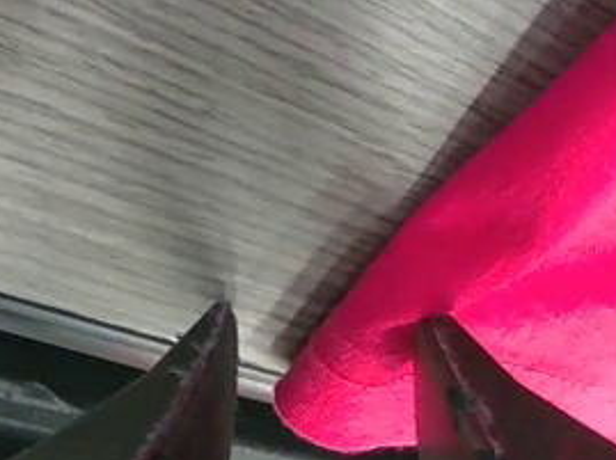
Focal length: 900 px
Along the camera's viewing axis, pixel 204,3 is 4.5 inches out.
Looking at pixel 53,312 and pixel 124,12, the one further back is pixel 53,312.
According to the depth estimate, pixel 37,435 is 6.5 inches from the camera.
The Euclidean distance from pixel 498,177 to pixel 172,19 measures 2.1 inches.
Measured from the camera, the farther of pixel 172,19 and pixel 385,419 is pixel 385,419.
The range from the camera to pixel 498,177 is 5.2 inches.
